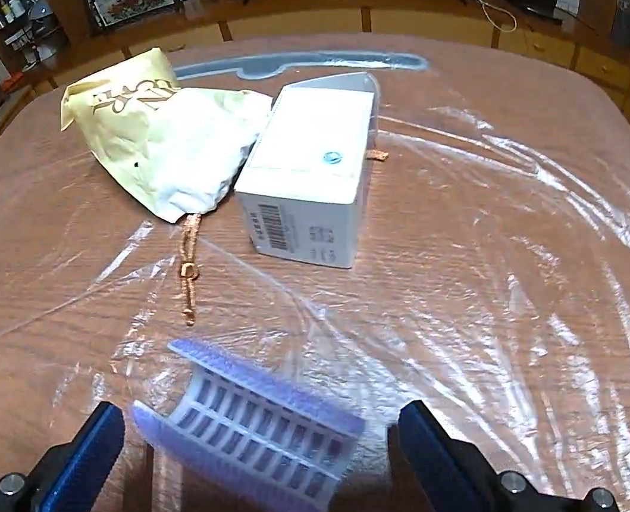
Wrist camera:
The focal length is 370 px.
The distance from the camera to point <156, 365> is 0.14 m.
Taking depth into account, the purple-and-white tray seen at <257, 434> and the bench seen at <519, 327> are 0.12 m apart.
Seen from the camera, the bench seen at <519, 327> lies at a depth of 0.14 m.
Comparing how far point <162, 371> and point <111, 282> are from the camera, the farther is point <111, 282>.
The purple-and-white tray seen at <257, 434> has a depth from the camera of 0.13 m.
